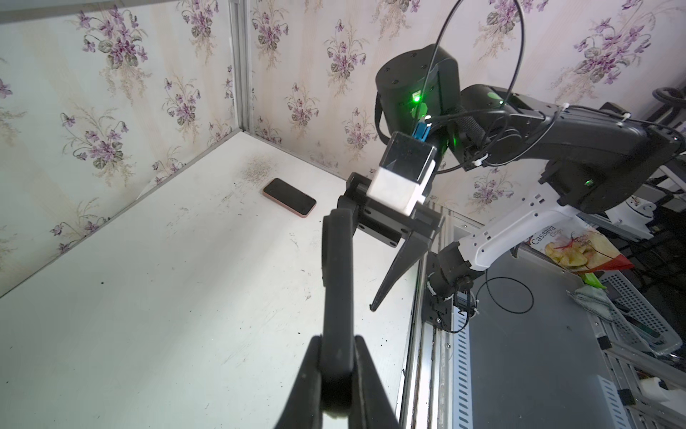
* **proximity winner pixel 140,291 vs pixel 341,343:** pixel 341,343
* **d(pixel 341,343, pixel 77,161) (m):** 0.677
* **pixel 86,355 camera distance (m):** 0.392
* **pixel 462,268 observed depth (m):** 0.508
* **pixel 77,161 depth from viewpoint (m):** 0.482
